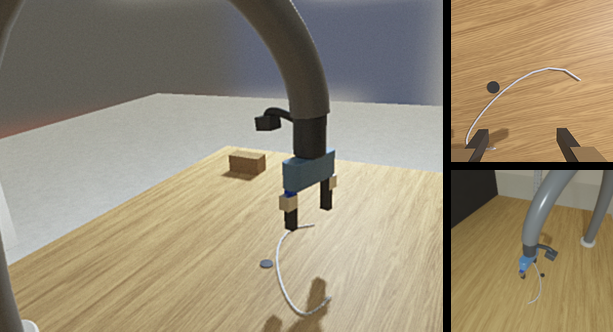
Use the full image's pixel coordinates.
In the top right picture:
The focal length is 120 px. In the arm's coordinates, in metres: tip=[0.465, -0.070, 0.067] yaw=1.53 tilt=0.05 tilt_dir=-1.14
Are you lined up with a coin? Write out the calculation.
Coin: at (493, 87)
Where the gripper would land: (524, 111)
Offset right in the image ≈ -0.056 m
Offset up in the image ≈ 0.046 m
Image right, in the arm's axes = (cos(yaw), sin(yaw)) = (cos(1.53), sin(1.53)) = (0.041, 0.999)
Image up, in the arm's axes = (-sin(yaw), cos(yaw)) = (-0.999, 0.041)
Move = offset right * image right + offset up * image up = -0.056 * (0.041, 0.999) + 0.046 * (-0.999, 0.041) = (-0.048, -0.054) m
Goal = tip + move = (0.465, -0.070) + (-0.048, -0.054) = (0.417, -0.124) m
Length of the move = sqrt((-0.048)^2 + (-0.054)^2) = 0.072 m
Lined up (within 0.02 m)? 0.072 >= 0.02, so no
